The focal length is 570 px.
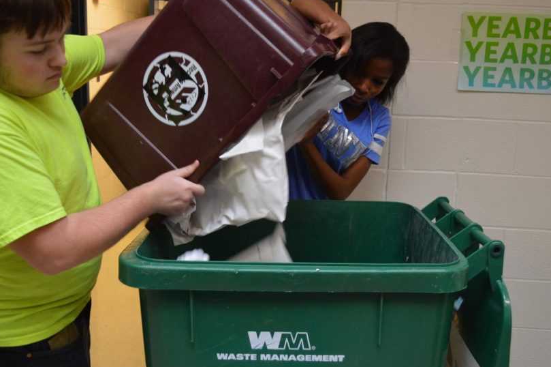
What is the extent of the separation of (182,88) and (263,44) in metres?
0.19

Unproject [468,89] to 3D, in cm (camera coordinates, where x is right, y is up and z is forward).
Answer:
(62, 30, 181)

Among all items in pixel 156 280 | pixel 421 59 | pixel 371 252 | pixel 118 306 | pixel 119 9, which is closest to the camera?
pixel 156 280

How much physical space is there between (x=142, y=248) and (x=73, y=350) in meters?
0.27

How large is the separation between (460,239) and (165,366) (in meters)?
0.70

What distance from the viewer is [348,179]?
5.35 ft

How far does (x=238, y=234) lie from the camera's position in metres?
1.50

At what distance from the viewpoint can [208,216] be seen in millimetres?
1167

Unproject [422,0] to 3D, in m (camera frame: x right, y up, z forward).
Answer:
(0.46, 0.57, 1.77)

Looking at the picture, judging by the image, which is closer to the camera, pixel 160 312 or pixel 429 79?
pixel 160 312

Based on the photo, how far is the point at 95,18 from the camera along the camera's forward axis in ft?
14.0

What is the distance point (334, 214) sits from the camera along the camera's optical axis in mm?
1512

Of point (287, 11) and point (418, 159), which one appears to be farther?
point (418, 159)

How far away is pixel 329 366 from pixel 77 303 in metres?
0.54

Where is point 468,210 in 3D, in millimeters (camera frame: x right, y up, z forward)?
(644, -90, 1895)

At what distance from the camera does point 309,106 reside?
4.06 feet

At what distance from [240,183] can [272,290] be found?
22 centimetres

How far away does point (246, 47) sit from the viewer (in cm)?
104

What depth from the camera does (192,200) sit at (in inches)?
42.4

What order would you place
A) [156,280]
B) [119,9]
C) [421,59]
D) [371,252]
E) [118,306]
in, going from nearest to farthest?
[156,280] < [371,252] < [421,59] < [118,306] < [119,9]

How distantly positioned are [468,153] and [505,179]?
0.15 metres

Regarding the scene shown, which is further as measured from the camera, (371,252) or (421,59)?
(421,59)

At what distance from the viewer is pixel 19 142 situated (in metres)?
0.92
